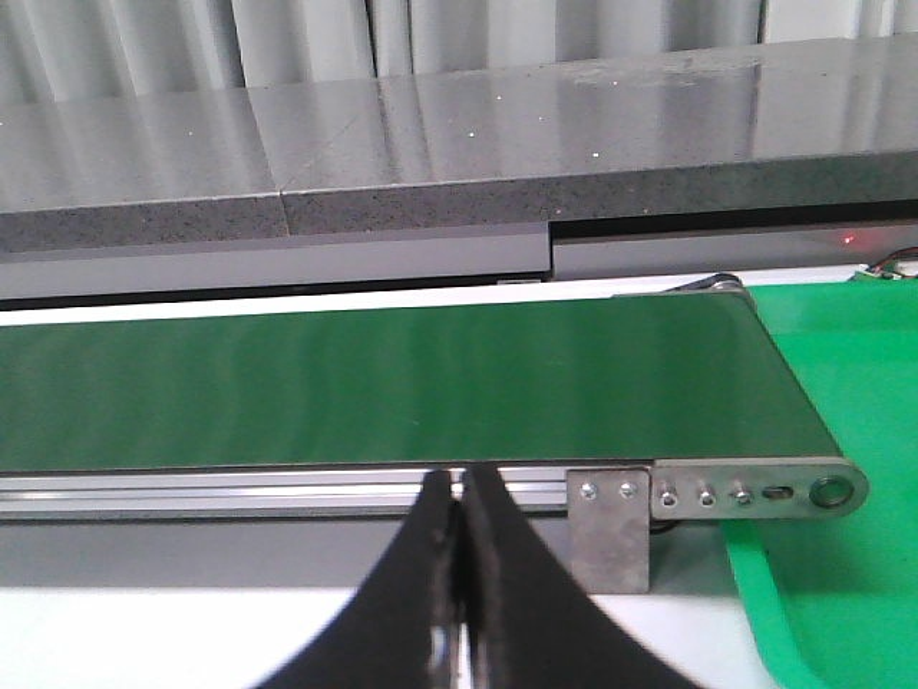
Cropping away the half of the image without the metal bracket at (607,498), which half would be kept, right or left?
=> Right.
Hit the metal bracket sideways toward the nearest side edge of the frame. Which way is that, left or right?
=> Right.
